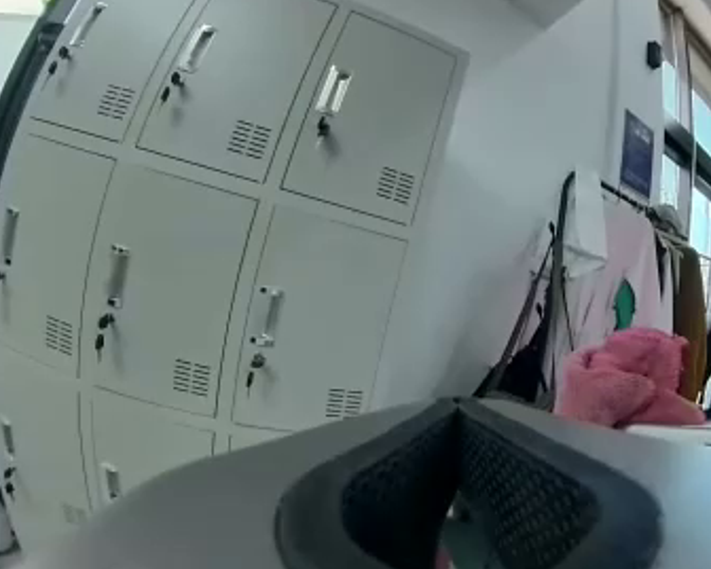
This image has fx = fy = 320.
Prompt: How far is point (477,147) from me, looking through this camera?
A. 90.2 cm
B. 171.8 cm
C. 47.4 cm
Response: A

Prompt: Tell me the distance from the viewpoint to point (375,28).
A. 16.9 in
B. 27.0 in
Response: A

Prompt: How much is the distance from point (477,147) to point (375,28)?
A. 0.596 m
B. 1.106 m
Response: A

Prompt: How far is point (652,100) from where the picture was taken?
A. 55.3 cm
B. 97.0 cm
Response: B

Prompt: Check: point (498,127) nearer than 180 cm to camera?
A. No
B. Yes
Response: B

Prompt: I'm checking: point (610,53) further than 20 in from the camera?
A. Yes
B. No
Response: A

